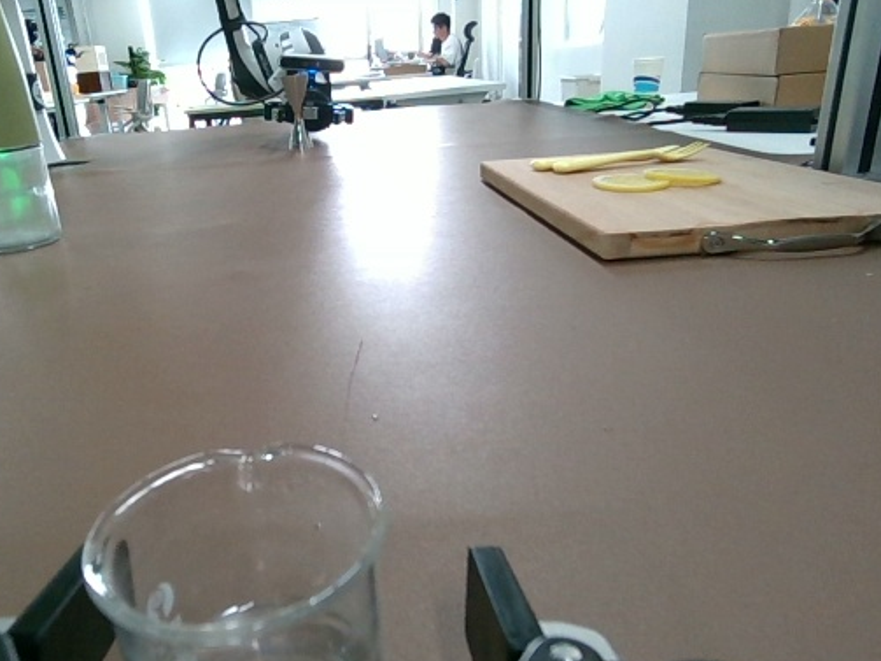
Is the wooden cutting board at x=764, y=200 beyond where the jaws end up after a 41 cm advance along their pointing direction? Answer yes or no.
no
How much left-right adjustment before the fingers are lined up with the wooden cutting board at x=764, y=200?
I'd say 306 mm to the right.
